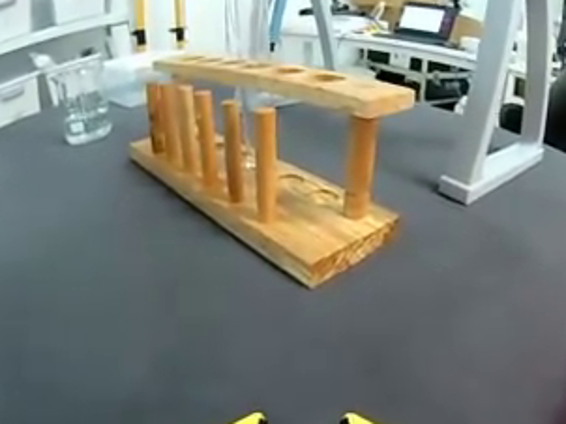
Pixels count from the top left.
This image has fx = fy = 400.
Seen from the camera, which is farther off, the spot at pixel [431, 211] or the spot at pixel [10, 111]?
the spot at pixel [10, 111]
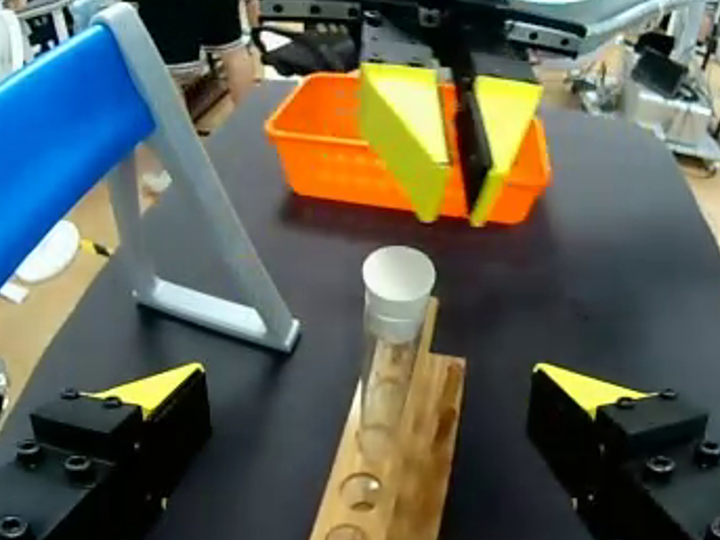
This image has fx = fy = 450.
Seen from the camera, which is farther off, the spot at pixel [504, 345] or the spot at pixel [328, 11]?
the spot at pixel [504, 345]
